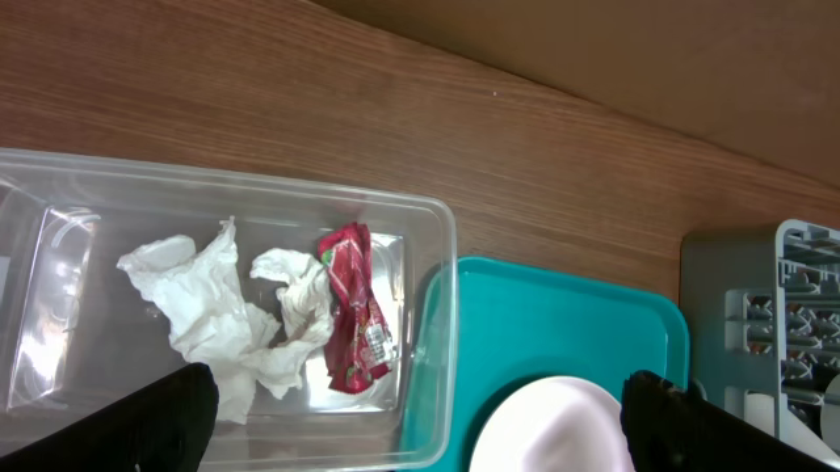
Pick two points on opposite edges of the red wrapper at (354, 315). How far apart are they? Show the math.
Physical size ~ 13.2 cm
Endpoints: (344, 227), (363, 389)
Size in the image = sqrt((363 - 344)**2 + (389 - 227)**2) = 163 px
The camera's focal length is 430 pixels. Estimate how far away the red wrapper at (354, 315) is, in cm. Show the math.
Distance from the camera = focal length * physical size / size in the image = 430 * 13.2 / 163 = 34.8 cm
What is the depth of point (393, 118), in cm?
42.9
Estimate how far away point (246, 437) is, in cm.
33.7
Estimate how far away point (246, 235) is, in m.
0.359
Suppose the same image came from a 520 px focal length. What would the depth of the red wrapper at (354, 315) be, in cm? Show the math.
Distance from the camera = focal length * physical size / size in the image = 520 * 13.2 / 163 = 42.1 cm
